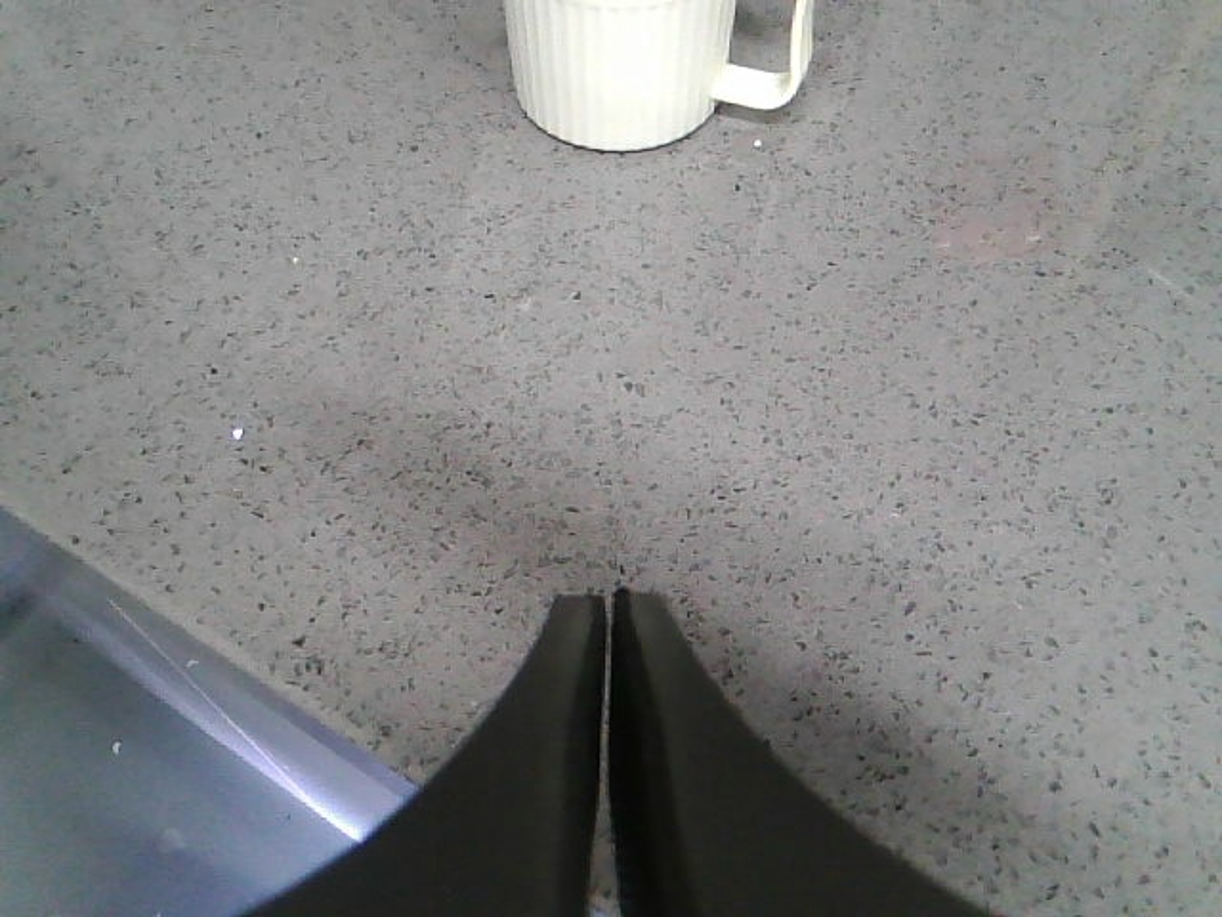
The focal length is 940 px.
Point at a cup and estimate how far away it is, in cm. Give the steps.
Position in the image: (613, 75)
Opposite edges: (514, 75), (804, 75)
Size in the image = 804 - 514 = 290 px
Actual size ~ 9.7 cm
Depth = focal length * actual size / size in the image = 940 * 9.7 / 290 = 31.4 cm
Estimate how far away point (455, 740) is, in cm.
20.9
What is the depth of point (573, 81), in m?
0.30
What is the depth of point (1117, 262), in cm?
29.6
